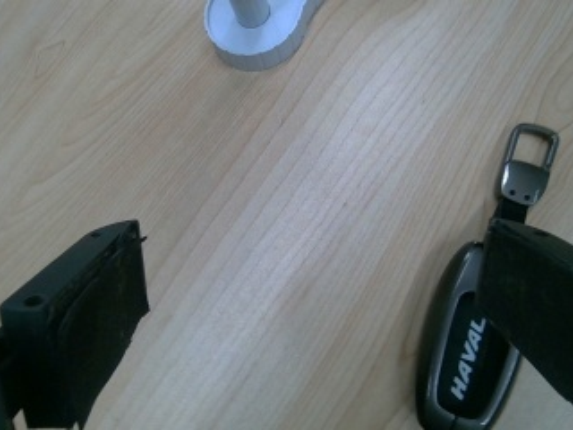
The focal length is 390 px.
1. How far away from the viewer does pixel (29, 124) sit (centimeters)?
24.7 centimeters
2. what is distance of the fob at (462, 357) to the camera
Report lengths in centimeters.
17.7 centimeters
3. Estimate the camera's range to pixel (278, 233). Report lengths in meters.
0.211 meters
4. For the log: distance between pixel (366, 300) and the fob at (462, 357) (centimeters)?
4.9 centimeters
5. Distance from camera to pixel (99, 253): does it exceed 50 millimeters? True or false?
true
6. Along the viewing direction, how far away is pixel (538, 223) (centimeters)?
19.3 centimeters
